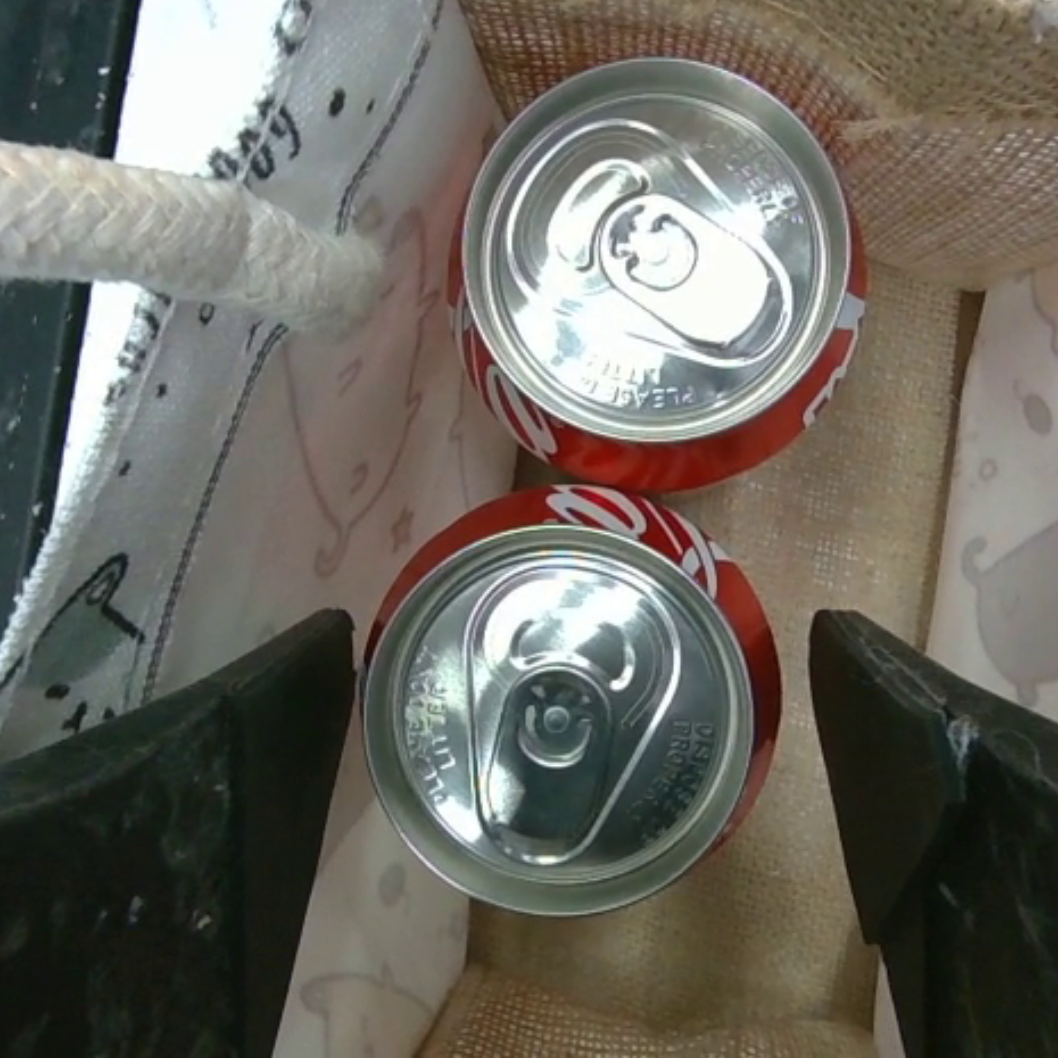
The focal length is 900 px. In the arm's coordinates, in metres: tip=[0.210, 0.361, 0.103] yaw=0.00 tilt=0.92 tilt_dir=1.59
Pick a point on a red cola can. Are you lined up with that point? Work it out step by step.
Red cola can: at (569, 683)
Where the gripper would land if lowered vertically: (582, 626)
Gap right in the image ≈ 0.000 m
Gap up in the image ≈ -0.006 m
Image right, in the arm's axes = (cos(yaw), sin(yaw)) = (cos(0.00), sin(0.00)) = (1.000, 0.000)
Image up, in the arm's axes = (-sin(yaw), cos(yaw)) = (0.000, 1.000)
Move = gap right × image right + gap up × image up = 0.000 × (1.000, 0.000) + (-0.006) × (0.000, 1.000) = (0.000, -0.006) m
Target = tip + move = (0.210, 0.361) + (0.000, -0.006) = (0.210, 0.355) m
Distance to move = √(0.000² + (-0.006)²) = 0.006 m
Lined up (within 0.02 m)? 0.006 < 0.02, so yes
